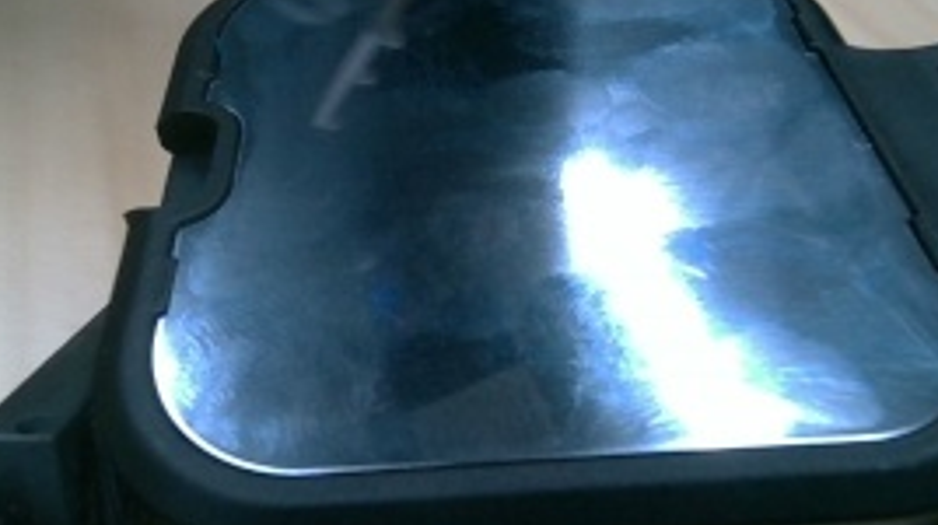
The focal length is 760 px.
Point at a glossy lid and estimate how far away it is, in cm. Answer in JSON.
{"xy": [558, 250], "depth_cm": 6.6}
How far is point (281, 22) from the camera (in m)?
0.083
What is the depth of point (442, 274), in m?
0.065
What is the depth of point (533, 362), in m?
0.060
